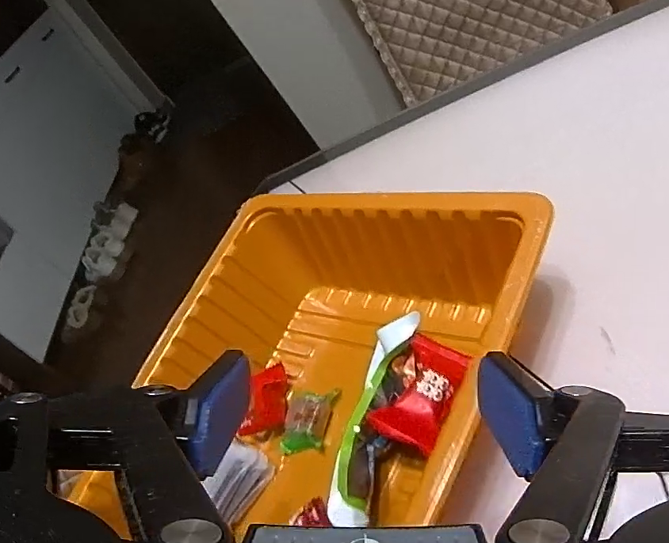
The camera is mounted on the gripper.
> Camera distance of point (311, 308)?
40.2 centimeters
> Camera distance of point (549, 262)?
32.5 centimeters
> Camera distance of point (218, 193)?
218.9 centimeters
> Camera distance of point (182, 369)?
35.5 centimeters
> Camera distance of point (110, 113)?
271.4 centimeters
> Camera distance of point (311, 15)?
123.8 centimeters
